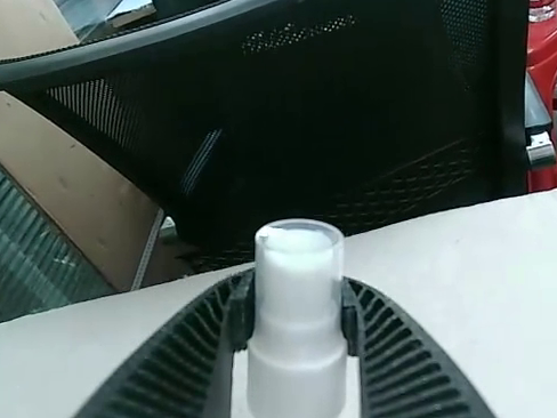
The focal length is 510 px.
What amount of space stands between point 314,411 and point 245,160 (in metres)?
0.482

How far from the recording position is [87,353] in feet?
1.567

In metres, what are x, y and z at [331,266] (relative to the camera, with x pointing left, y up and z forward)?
(-0.013, -0.015, 0.129)

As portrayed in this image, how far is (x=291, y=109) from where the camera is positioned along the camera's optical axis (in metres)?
0.539

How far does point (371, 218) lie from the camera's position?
67.1 centimetres

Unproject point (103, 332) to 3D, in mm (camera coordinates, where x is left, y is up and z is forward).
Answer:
(164, -116, 492)

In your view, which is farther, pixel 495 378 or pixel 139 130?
pixel 139 130

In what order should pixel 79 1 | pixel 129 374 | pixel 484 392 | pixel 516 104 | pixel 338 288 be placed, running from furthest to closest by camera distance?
pixel 79 1
pixel 516 104
pixel 484 392
pixel 338 288
pixel 129 374

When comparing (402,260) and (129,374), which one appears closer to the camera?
(129,374)

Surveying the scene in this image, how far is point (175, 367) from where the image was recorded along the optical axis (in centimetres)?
10.2

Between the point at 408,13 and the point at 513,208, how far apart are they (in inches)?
7.44

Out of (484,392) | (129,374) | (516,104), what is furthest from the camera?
(516,104)

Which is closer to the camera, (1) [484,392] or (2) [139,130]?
(1) [484,392]

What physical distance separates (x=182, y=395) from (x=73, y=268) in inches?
58.87

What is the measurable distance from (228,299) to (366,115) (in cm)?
45.0

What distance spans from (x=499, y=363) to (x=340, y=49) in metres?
0.307

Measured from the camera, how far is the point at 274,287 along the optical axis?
12.9 cm

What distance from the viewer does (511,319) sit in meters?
0.327

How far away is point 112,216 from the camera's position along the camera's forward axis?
5.584 ft

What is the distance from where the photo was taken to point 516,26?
456 mm

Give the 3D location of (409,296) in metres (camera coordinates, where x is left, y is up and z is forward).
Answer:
(-0.098, -0.065, 0.377)

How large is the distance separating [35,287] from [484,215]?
1.229 m

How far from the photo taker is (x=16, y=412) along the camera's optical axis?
0.450 metres
